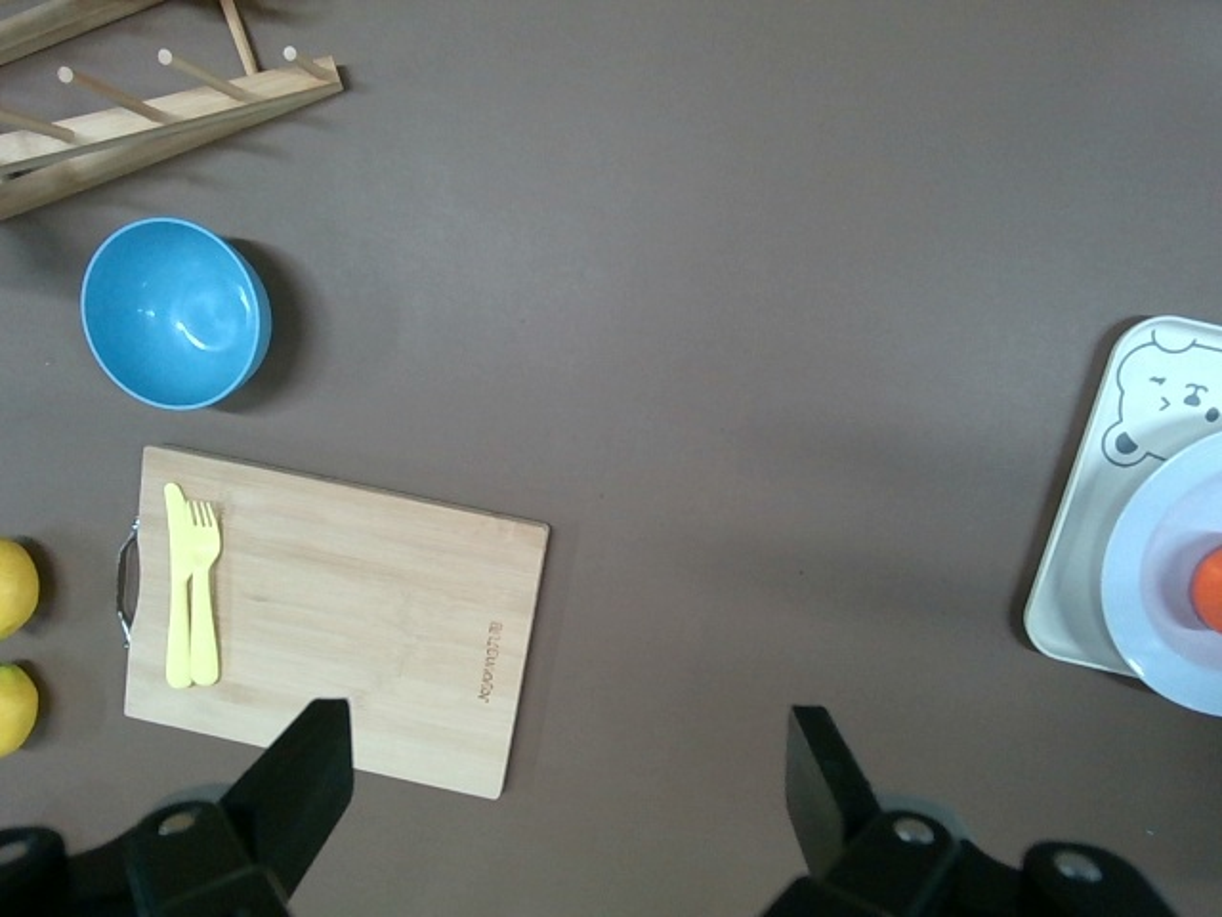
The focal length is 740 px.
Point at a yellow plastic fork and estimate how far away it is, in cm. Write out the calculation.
Position in the image: (205, 530)
Opposite edges: (204, 501), (206, 684)
Span in pixels = √((206 - 204)² + (684 - 501)²) = 183 px
Actual span ≈ 15.4 cm
Depth = focal length · actual span / span in pixels = 740 · 15.4 / 183 = 62.3 cm
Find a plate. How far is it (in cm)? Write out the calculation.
Position in the image: (1169, 526)
Opposite edges: (1161, 467), (1161, 694)
Span in pixels = 694 - 467 = 227 px
Actual span ≈ 17.2 cm
Depth = focal length · actual span / span in pixels = 740 · 17.2 / 227 = 56.1 cm
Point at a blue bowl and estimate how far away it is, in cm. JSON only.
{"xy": [176, 314], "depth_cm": 56.5}
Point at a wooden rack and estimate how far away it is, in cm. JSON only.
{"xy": [52, 161], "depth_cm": 52.2}
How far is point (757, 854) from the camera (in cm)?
62.0
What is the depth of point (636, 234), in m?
0.547
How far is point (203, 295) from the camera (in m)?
0.563
